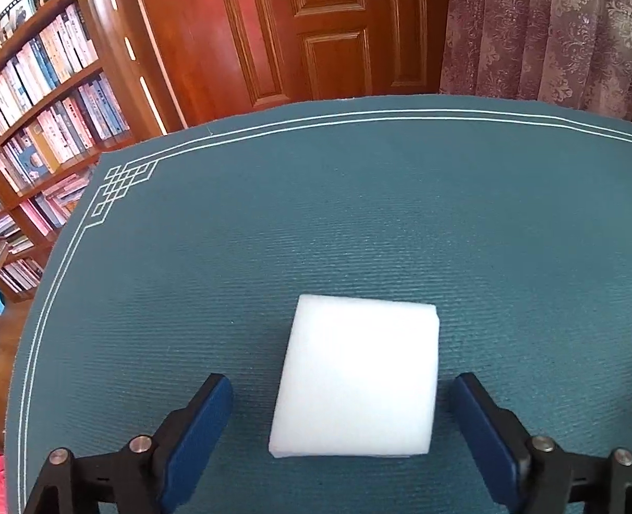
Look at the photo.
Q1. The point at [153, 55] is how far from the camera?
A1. roughly 718 mm

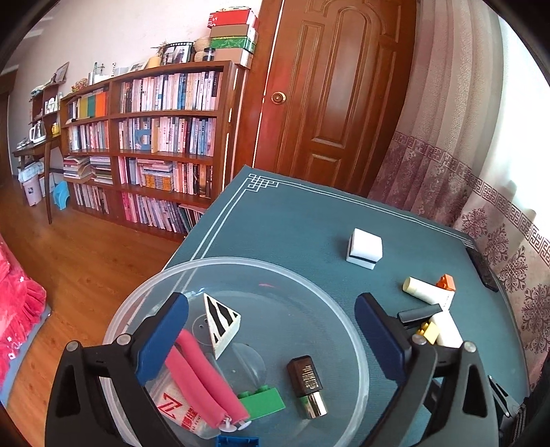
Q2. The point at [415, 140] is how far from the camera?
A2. roughly 569 mm

